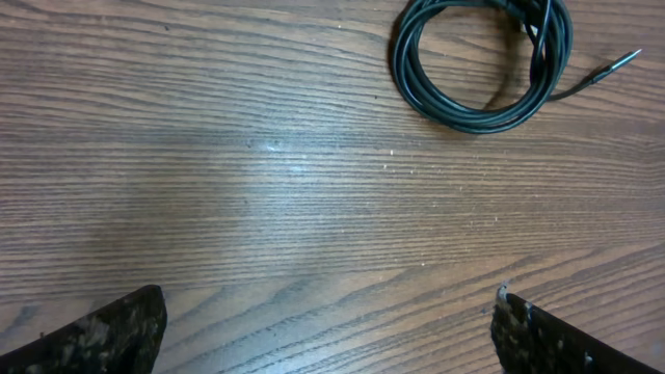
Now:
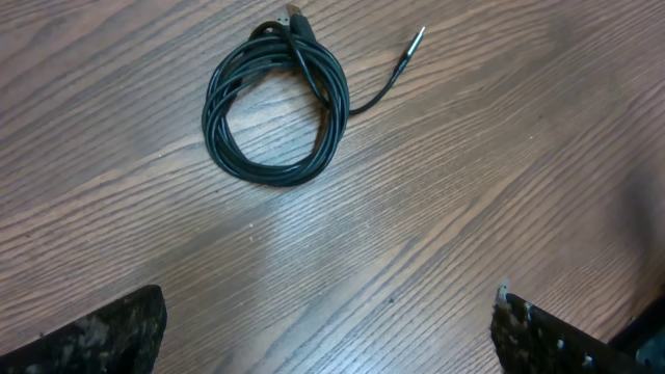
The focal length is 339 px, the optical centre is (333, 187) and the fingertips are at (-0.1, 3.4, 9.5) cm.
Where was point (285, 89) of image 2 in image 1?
[483, 36]
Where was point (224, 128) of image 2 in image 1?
[418, 37]
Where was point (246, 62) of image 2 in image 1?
out of view
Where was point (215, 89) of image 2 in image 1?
out of view
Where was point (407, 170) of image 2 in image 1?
[553, 184]
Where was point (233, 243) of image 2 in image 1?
[365, 161]
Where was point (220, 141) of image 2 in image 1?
[412, 46]
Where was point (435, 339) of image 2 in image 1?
out of view
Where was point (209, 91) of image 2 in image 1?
out of view
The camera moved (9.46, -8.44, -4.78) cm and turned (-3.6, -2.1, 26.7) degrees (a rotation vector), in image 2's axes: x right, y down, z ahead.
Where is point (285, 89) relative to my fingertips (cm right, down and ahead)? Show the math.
In image 1: (483, 36)
Lens distortion: small
Without the rotation = (483, 36) rotated by (3.6, 2.1, -26.7) degrees = (410, -49)
Shift in y = -49 - 89 = -138 px
Pixels from centre = -49 - 187 = -236 px
Depth = (focal length * move down - pixels from centre * move ahead) / shift = (339 * (-8.44) - (-236) * (-4.78)) / (-138) = (-2861.16 - 1128.08) / (-138) = -3989.24 / (-138) = 28.9 cm
Right of the camera = (x - centre x) * depth / focal length = (285 - 333) * 28.9 / 339 = -4.1 cm
Down from the camera = (y - centre y) * depth / focal length = (89 - 187) * 28.9 / 339 = -8.4 cm
From the fingertips = (right, down, depth) - fingertips = (-4.1, -8.4, 28.9) - (-0.1, 3.4, 9.5) = (-4.0, -11.8, 19.4) cm
If I closed now, would that point be between the fingertips? no
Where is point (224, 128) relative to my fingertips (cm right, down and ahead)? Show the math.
In image 1: (418, 37)
Lens distortion: small
Without the rotation = (418, 37) rotated by (3.6, 2.1, -26.7) degrees = (349, -16)
Shift in y = -16 - 128 = -144 px
Pixels from centre = -16 - 187 = -203 px
Depth = (focal length * move down - pixels from centre * move ahead) / shift = (339 * (-8.44) - (-203) * (-4.78)) / (-144) = (-2861.16 - 970.34) / (-144) = -3831.5 / (-144) = 26.6 cm
Right of the camera = (x - centre x) * depth / focal length = (224 - 333) * 26.6 / 339 = -8.6 cm
Down from the camera = (y - centre y) * depth / focal length = (128 - 187) * 26.6 / 339 = -4.6 cm
From the fingertips = (right, down, depth) - fingertips = (-8.6, -4.6, 26.6) - (-0.1, 3.4, 9.5) = (-8.5, -8.0, 17.1) cm
If I closed now, would that point be between the fingertips? no
